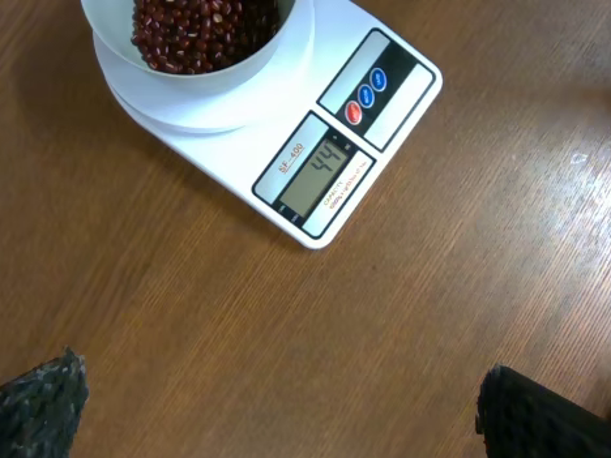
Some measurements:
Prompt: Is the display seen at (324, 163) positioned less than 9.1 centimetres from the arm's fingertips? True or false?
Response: false

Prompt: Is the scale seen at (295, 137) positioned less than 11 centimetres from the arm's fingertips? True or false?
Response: false

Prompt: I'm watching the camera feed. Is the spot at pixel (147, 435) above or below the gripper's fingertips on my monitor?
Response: below

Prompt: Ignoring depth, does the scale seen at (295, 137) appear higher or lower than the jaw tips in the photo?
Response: higher

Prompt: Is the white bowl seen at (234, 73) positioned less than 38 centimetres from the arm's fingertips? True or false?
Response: true

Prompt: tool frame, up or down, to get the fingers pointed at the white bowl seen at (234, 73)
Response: up

